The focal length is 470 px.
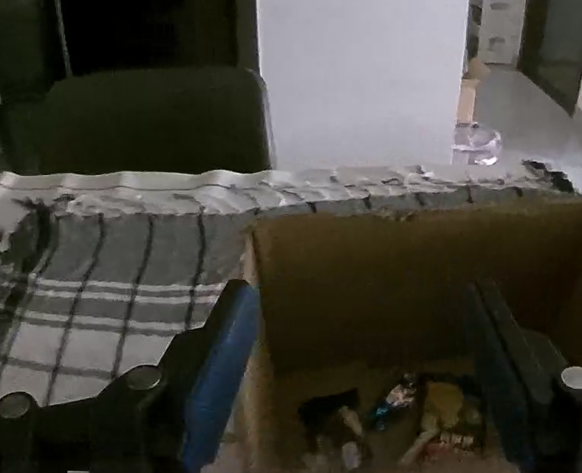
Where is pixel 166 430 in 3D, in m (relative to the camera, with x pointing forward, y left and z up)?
(0.075, 0.023, -0.034)

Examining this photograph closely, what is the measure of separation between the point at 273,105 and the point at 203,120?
0.743m

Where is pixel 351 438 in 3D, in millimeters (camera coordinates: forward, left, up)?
(287, -35, -135)

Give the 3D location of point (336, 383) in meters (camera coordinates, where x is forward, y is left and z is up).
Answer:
(0.323, -0.030, -0.106)

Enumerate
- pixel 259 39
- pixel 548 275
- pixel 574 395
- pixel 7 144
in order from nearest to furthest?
pixel 574 395, pixel 548 275, pixel 259 39, pixel 7 144

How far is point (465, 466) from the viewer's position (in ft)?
0.475

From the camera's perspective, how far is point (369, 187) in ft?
1.806

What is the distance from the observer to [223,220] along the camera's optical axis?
51.5 cm

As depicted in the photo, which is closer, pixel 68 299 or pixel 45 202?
pixel 68 299

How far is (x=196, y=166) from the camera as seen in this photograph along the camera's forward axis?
2.076 feet

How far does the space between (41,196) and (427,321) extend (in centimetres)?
51.2

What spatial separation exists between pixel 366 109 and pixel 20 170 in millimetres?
1372

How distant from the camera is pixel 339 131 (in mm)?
1374

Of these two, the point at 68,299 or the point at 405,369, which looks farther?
the point at 68,299

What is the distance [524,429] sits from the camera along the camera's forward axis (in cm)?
7.0

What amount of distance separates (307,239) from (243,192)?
0.306m

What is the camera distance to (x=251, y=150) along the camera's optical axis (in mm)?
621

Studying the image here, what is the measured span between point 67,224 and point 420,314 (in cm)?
42.1

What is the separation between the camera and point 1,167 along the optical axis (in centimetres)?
164.8

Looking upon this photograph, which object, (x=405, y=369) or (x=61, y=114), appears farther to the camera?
(x=61, y=114)

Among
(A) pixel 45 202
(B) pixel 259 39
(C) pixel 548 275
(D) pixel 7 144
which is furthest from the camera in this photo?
(D) pixel 7 144

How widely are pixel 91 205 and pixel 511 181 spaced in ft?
1.725

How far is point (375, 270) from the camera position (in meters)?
0.273
